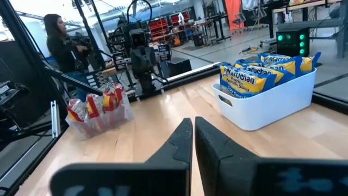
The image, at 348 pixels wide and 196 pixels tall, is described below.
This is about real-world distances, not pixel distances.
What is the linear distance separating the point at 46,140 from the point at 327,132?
0.785m

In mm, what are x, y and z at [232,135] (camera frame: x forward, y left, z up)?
(366, -121, -78)

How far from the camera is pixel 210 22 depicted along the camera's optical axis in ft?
14.396

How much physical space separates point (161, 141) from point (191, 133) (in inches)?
13.83

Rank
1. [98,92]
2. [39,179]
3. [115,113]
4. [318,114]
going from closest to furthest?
[318,114] → [39,179] → [115,113] → [98,92]

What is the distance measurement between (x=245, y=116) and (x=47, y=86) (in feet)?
2.312

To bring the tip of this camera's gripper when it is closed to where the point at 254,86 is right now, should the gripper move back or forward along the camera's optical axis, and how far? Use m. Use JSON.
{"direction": "forward", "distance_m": 0.223}

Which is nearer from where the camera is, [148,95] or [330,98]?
[330,98]

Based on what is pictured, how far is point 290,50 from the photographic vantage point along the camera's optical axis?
269.6cm

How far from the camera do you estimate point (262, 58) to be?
44.1 cm

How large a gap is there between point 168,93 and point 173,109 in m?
0.155

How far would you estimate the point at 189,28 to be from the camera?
438.1cm

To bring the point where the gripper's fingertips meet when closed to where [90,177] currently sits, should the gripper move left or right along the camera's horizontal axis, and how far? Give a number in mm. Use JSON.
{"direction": "left", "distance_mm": 27}

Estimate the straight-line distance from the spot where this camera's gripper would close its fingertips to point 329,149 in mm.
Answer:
285

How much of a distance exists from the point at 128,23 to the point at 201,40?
4142 millimetres

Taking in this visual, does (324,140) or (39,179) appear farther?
(39,179)

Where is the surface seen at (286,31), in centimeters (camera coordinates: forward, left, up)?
(265.3, -170.7, 100.7)

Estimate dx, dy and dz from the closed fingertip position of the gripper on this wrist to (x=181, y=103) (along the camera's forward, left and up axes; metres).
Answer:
(0.482, -0.014, 0.001)

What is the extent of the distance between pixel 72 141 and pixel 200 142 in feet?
1.945

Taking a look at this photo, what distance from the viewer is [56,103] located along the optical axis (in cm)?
69.2

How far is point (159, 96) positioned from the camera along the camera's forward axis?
2.370 feet

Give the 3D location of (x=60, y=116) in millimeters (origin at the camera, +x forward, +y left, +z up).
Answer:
(695, 450, -74)

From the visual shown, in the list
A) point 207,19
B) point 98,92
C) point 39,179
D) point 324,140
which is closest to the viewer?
point 324,140

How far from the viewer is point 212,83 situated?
68.1cm

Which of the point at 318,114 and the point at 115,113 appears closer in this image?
the point at 318,114

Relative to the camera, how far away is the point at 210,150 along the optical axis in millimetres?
70

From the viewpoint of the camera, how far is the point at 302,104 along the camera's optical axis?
37.5 cm
